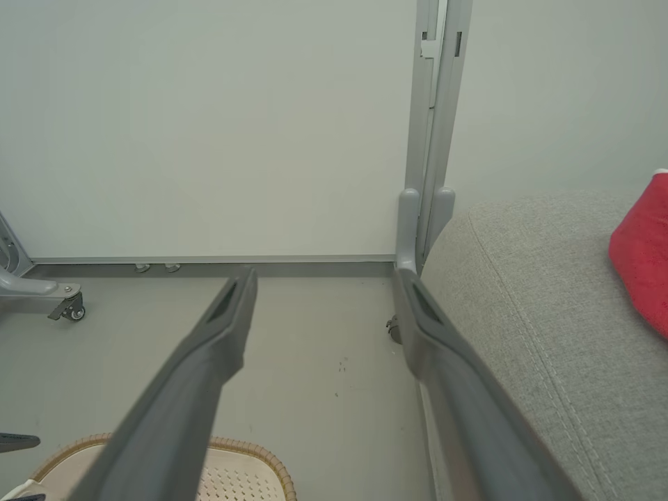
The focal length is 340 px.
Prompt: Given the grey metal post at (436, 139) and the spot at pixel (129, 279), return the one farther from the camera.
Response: The spot at pixel (129, 279) is further.

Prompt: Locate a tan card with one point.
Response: I can't spot any tan card.

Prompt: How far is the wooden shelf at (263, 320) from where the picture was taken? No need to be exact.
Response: The camera can't see the wooden shelf from here.

